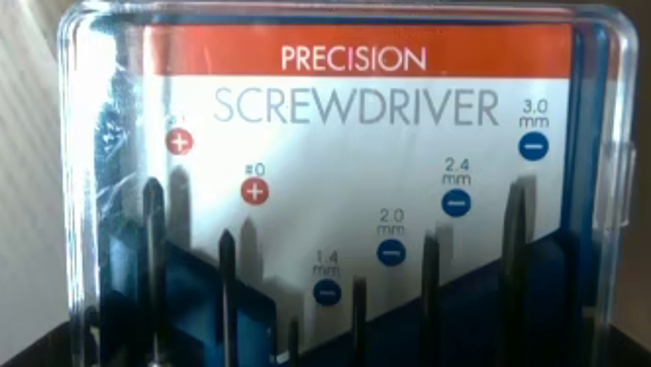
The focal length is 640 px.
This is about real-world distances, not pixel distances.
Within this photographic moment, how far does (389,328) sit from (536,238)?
20mm

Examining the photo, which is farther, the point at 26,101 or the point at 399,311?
the point at 26,101

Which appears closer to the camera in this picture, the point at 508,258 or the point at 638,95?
the point at 508,258

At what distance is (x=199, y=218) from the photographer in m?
0.072

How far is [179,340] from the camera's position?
0.074 metres

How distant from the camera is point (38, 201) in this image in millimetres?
184

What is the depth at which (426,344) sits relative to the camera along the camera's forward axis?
7.4 centimetres

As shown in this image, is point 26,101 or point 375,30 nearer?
point 375,30

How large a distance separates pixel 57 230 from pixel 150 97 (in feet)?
0.438

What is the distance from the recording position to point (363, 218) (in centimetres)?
7.3

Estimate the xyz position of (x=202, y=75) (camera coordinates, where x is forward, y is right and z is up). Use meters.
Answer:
(0.069, -0.013, 0.012)

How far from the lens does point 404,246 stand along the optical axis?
73 mm

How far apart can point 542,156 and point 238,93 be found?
34 mm

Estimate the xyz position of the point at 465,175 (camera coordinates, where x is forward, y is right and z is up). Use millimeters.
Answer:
(71, 16, 1)

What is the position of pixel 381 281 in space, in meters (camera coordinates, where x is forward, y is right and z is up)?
(0.074, 0.006, -0.011)

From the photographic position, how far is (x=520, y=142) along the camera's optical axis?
7.0 cm

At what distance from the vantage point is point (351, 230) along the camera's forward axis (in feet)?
0.240

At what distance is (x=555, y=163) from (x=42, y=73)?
14.8 centimetres

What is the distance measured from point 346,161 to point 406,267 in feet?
0.046

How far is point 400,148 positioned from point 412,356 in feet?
0.079

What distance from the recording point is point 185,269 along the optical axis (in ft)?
0.240
